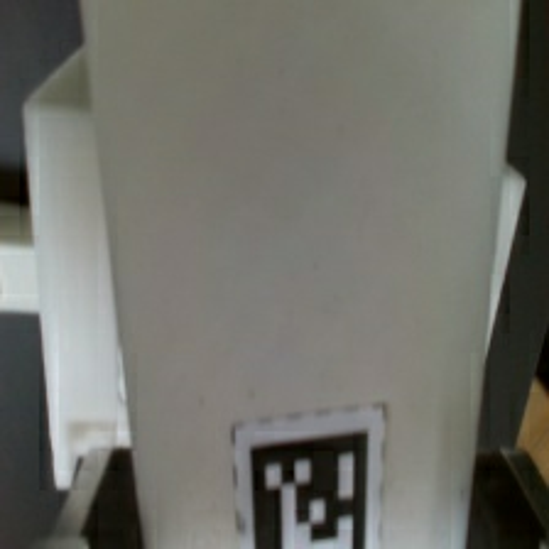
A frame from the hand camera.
### Tell me the distance from the viewpoint to point (x=91, y=322). (in centimetres)
10.0

### Compute the depth difference, point (x=530, y=91) minus point (x=37, y=165). (in centimetres)
15.2

### how far away is point (x=6, y=356) from the camera in this shot
(in centimetres)
23.2

### i need the depth for point (x=535, y=221)
(in centimetres)
26.7

### Taking depth into account, what's the distance between point (x=6, y=170) and point (x=520, y=57)? (in centimetres)
30.0

### Range to point (x=6, y=170)? (in centimetres)
21.2

